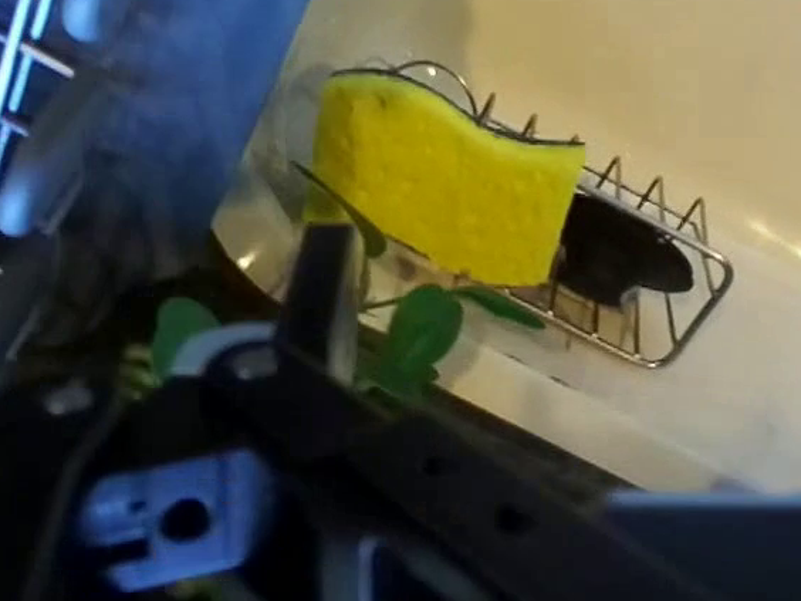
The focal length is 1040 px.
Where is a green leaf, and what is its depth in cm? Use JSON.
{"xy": [517, 314], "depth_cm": 48.6}
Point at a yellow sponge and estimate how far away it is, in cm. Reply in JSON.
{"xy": [460, 189], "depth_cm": 45.1}
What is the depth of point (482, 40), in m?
0.596
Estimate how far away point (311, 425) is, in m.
0.103
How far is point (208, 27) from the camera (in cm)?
35.9
